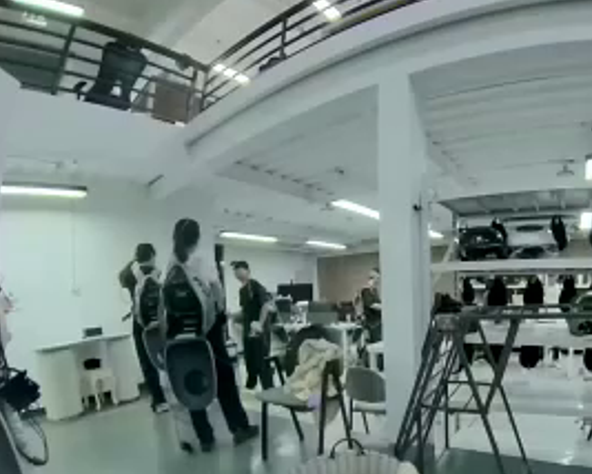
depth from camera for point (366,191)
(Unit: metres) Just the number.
5.085
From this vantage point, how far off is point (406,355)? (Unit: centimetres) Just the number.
181.9
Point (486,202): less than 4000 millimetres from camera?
Yes
